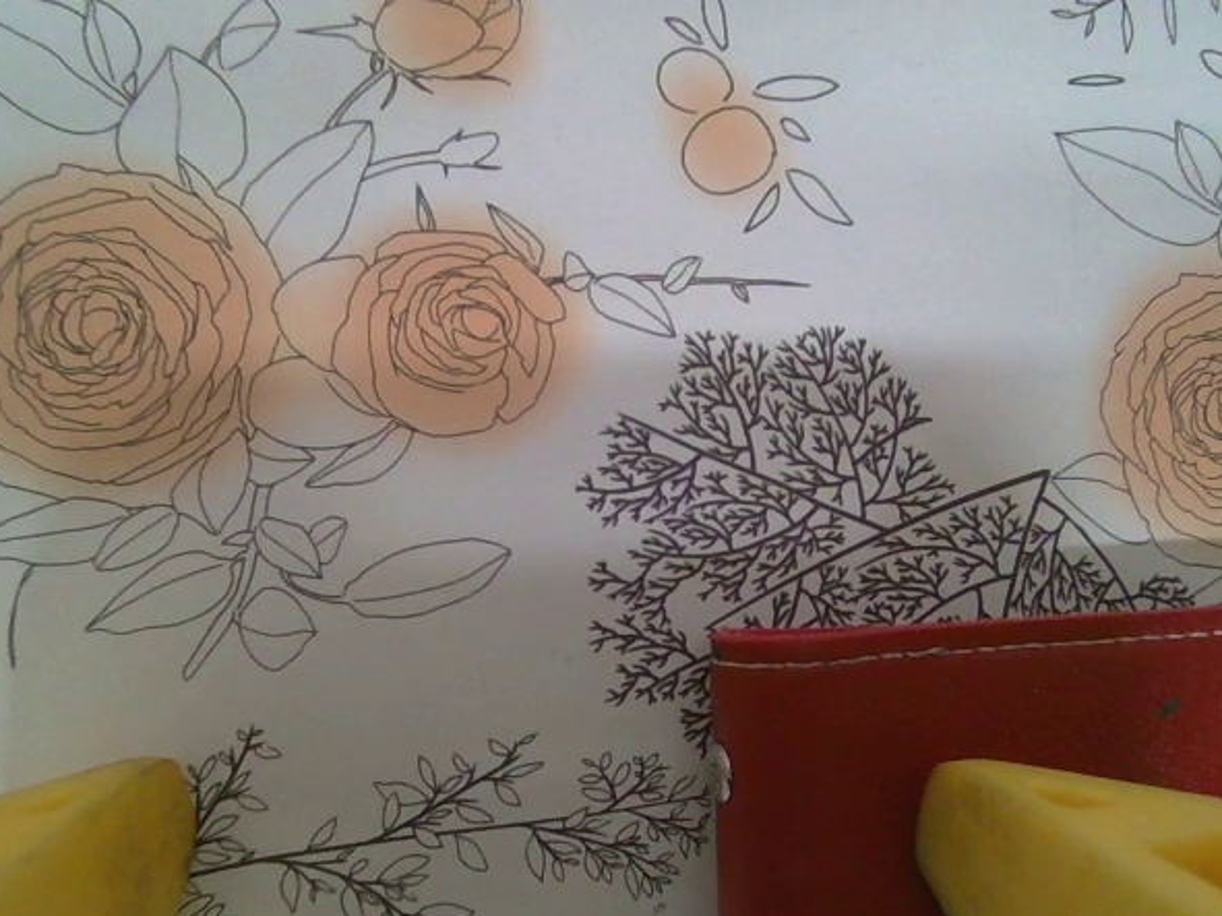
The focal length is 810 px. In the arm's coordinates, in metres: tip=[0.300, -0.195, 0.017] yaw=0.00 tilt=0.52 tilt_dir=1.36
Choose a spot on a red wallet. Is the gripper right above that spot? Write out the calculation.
Red wallet: at (838, 722)
Going straight down, the gripper lands at: (585, 777)
Gap right in the picture ≈ 0.027 m
Gap up in the picture ≈ 0.009 m
Picture right, in the arm's axes = (cos(yaw), sin(yaw)) = (cos(0.00), sin(0.00)) = (1.000, 0.000)
Picture up, in the arm's axes = (-sin(yaw), cos(yaw)) = (0.000, 1.000)
Move = gap right × picture right + gap up × picture up = 0.027 × (1.000, 0.000) + 0.009 × (0.000, 1.000) = (0.027, 0.009) m
Target = tip + move = (0.300, -0.195) + (0.027, 0.009) = (0.327, -0.186) m
Distance to move = √(0.027² + 0.009²) = 0.028 m
Lined up (within 0.02 m)? 0.028 ≥ 0.02, so no
